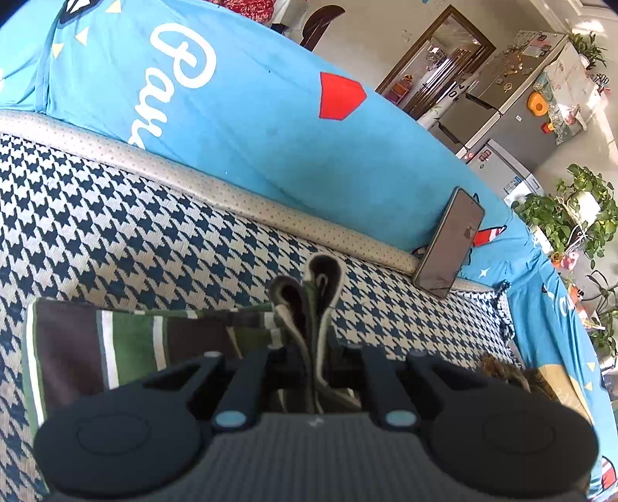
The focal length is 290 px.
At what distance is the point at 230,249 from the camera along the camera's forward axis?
0.829 feet

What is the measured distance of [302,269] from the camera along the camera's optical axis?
0.291 metres

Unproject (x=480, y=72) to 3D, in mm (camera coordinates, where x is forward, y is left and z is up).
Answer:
(1654, -1345, 1587)

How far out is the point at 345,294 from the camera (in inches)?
11.91

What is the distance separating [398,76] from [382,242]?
12.458 ft

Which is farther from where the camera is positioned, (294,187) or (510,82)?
(510,82)

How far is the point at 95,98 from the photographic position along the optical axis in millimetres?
194

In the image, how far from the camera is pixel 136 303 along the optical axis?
0.176m

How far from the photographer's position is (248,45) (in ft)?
0.720

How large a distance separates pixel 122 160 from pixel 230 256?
0.496 ft

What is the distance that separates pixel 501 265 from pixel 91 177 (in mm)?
669

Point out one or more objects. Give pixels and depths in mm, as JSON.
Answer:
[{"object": "blue cover", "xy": [270, 128], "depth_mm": 273}, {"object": "striped garment", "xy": [115, 340], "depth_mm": 123}, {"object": "phone", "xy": [450, 241], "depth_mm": 392}, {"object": "houndstooth cushion", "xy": [154, 231], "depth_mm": 215}]

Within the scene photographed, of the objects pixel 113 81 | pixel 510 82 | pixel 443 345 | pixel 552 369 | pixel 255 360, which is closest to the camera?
pixel 255 360

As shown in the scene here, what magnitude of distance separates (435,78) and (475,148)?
3.003m

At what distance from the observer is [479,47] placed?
101.44 inches

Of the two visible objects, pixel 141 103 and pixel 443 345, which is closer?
pixel 141 103

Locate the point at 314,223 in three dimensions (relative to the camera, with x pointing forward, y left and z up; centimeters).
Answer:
(33.0, 0.1, 5.0)

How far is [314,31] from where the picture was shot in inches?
52.58
